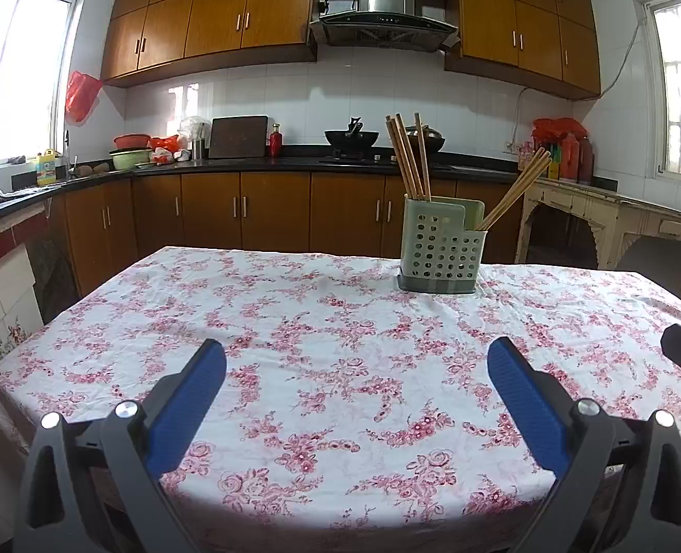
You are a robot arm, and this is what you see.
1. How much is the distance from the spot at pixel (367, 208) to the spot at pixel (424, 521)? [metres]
1.52
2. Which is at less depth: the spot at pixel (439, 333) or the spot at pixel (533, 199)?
spot at pixel (439, 333)
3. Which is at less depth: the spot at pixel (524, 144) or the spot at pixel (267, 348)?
spot at pixel (267, 348)
